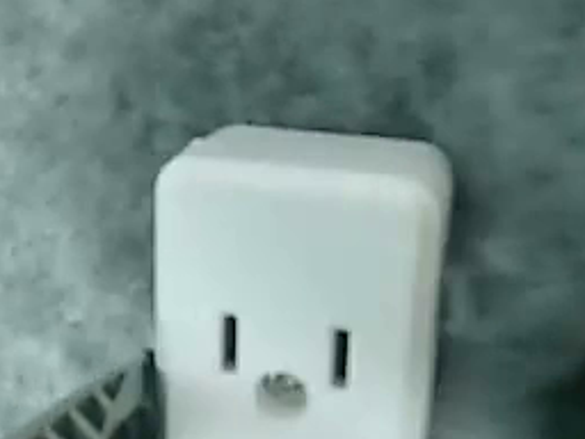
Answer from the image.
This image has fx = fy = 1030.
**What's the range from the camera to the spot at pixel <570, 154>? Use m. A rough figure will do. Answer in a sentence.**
The distance between the lens and the spot at pixel <570, 154> is 0.11 m.

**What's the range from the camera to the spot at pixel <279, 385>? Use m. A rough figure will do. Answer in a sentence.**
The distance between the lens and the spot at pixel <279, 385> is 0.11 m.

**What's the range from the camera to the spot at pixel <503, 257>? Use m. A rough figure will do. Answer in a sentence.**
The distance between the lens and the spot at pixel <503, 257> is 0.11 m.

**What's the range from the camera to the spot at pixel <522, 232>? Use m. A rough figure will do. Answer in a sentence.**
The distance between the lens and the spot at pixel <522, 232> is 0.11 m.

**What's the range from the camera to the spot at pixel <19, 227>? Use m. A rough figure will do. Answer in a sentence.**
The distance between the lens and the spot at pixel <19, 227> is 0.13 m.

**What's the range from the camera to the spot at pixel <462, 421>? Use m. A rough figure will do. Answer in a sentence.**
The distance between the lens and the spot at pixel <462, 421> is 0.12 m.

